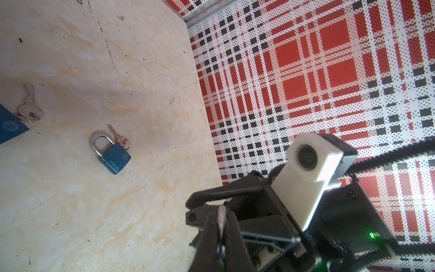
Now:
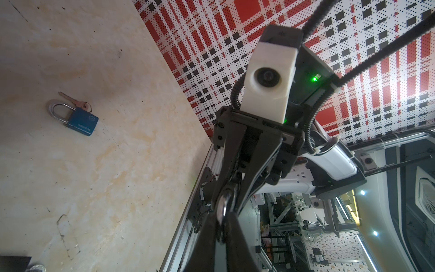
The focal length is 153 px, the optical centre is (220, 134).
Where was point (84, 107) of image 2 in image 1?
[123, 143]
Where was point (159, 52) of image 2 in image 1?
[203, 104]
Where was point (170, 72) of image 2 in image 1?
[207, 124]
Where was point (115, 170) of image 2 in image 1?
[122, 221]
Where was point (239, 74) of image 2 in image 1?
[274, 144]
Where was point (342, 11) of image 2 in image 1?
[396, 115]
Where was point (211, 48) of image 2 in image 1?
[251, 113]
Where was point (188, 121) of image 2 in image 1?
[210, 176]
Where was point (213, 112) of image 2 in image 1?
[236, 173]
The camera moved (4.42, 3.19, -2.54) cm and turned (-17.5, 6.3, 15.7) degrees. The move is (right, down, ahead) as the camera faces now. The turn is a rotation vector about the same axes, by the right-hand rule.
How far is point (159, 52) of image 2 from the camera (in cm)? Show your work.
In image 1: (203, 104)
Lens distortion: small, but non-square pixels can throw off triangulation
Depth ≈ 55.2 cm
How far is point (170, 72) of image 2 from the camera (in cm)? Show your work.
In image 1: (207, 124)
Lens distortion: small
Corrected for the turn = (207, 124) rotated by (17.5, -6.3, -15.7) degrees = (179, 81)
Shift in x = 179 - 170 = 9 px, too small to triangulate
Depth ≈ 57.2 cm
